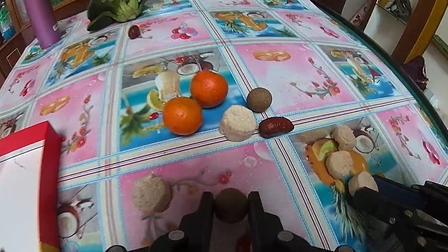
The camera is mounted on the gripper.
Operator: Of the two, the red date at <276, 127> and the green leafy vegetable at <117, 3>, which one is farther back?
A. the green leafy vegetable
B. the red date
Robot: A
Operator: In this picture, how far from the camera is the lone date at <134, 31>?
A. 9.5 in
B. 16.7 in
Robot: A
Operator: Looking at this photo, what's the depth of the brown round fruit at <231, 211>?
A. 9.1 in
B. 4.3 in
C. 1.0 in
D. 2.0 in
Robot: B
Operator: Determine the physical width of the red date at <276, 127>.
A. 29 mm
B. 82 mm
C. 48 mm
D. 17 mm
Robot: D
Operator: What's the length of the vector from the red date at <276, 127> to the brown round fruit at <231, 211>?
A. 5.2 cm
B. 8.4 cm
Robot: B
